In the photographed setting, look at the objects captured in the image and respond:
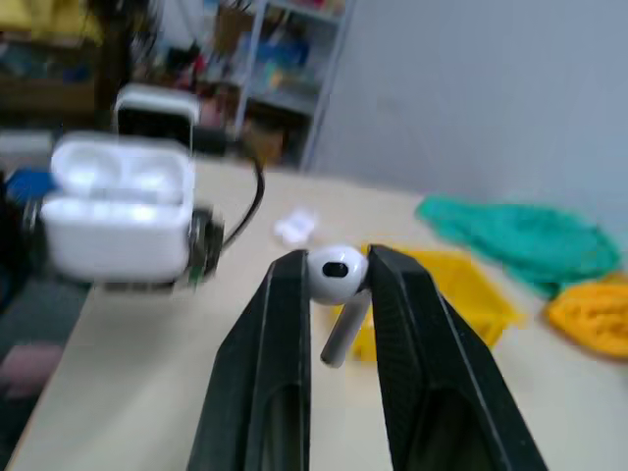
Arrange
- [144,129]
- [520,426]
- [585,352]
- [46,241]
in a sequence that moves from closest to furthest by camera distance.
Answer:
[520,426], [46,241], [144,129], [585,352]

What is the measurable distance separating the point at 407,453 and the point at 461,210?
792 millimetres

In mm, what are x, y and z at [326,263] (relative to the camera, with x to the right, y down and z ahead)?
(4, 7, 92)

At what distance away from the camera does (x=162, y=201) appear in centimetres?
14.1

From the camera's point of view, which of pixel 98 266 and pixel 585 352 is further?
pixel 585 352

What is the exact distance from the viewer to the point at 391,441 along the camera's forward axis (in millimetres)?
71

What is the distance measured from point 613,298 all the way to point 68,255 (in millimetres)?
718

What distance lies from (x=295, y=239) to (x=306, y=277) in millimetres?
460

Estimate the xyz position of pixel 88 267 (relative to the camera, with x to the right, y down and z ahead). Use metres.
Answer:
(-0.080, 0.012, 0.140)

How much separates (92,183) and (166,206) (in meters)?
0.026

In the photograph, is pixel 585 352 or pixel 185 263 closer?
pixel 185 263

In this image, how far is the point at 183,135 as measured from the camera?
0.733ft

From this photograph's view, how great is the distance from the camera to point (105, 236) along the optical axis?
0.138 metres

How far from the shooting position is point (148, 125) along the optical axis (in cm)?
21.5

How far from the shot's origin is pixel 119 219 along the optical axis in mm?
136

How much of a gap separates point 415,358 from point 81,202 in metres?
0.124

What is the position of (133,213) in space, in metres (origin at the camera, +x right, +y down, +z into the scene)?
(-0.063, -0.008, 0.138)

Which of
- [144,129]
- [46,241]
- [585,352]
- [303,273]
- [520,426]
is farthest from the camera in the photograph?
[585,352]

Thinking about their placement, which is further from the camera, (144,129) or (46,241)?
(144,129)

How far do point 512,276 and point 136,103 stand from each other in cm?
65.8

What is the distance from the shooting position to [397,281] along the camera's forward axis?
2.96 inches

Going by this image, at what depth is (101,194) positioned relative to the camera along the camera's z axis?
0.135m

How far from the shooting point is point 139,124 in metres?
0.215
